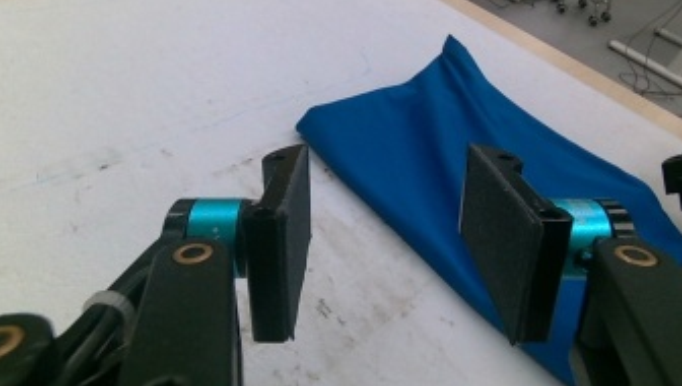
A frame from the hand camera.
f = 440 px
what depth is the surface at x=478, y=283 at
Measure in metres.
0.225 metres
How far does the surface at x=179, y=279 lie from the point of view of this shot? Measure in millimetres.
66 millimetres
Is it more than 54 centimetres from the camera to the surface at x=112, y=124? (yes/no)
no
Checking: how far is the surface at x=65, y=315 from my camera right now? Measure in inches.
7.0 inches
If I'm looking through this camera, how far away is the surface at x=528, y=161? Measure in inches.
12.2 inches
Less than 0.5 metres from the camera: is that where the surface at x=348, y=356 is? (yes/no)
yes
